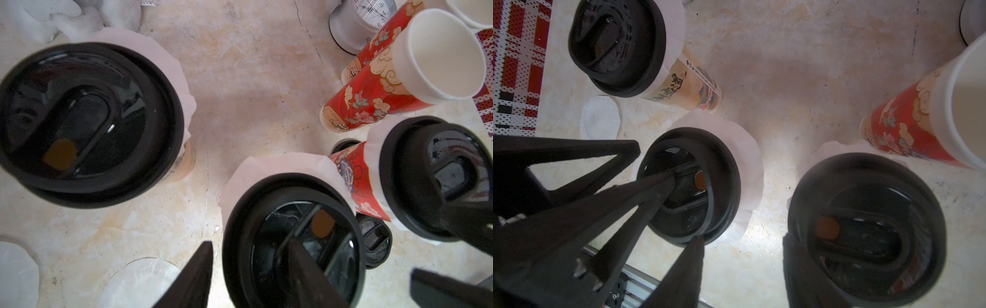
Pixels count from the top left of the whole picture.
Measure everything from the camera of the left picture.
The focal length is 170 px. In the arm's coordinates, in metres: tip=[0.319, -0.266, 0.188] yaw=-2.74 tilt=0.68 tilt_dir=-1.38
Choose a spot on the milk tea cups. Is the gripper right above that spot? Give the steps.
Milk tea cups: at (439, 53)
Where the gripper would land: (249, 249)
Error right in the image ≈ 0.210 m
Error up in the image ≈ 0.163 m
Image right, in the arm's axes = (cos(yaw), sin(yaw)) = (cos(-2.74), sin(-2.74)) = (-0.920, -0.391)
Image up, in the arm's axes = (-sin(yaw), cos(yaw)) = (0.391, -0.920)
Move = error right × image right + error up × image up = 0.210 × (-0.920, -0.391) + 0.163 × (0.391, -0.920) = (-0.129, -0.232) m
New position = tip + move = (0.319, -0.266) + (-0.129, -0.232) = (0.190, -0.498) m
Length of the move = √((-0.129)² + (-0.232)²) = 0.265 m
Lined up (within 0.02 m)? 0.265 ≥ 0.02, so no
